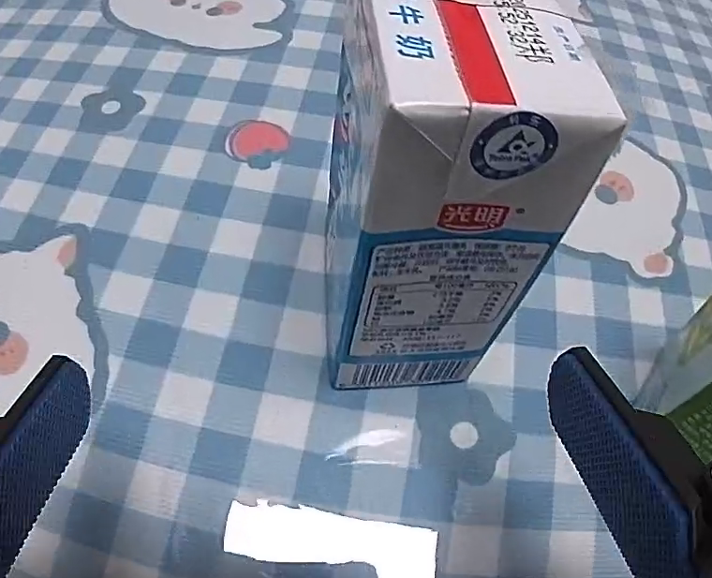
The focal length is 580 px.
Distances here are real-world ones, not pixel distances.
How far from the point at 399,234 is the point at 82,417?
0.240ft

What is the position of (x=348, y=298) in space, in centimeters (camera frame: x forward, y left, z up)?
(12.5, 0.2, -0.2)

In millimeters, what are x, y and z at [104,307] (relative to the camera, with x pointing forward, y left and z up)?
(175, 81, -8)

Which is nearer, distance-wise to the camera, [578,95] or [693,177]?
[578,95]

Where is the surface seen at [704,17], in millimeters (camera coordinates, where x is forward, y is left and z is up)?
(315, -248, 177)

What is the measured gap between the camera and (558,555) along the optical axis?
0.15m

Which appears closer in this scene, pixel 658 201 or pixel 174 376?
pixel 174 376

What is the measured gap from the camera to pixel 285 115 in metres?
0.23

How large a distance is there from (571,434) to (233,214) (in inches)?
5.37

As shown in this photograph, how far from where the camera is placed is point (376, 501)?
0.15 metres

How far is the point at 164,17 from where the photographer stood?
0.843 feet

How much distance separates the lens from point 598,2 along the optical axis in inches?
11.91

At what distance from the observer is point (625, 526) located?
82 mm

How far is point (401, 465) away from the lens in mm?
160

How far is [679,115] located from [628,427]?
0.23m

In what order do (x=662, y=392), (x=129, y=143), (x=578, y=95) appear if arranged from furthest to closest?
1. (x=129, y=143)
2. (x=662, y=392)
3. (x=578, y=95)

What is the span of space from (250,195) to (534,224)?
0.12 metres

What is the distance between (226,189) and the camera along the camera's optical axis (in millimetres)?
204

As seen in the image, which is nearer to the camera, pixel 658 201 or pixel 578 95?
pixel 578 95

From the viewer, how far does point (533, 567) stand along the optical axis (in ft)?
0.48

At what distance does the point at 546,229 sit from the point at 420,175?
3.2 cm

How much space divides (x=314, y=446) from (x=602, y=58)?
0.24 meters

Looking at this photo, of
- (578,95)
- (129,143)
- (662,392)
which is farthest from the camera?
(129,143)
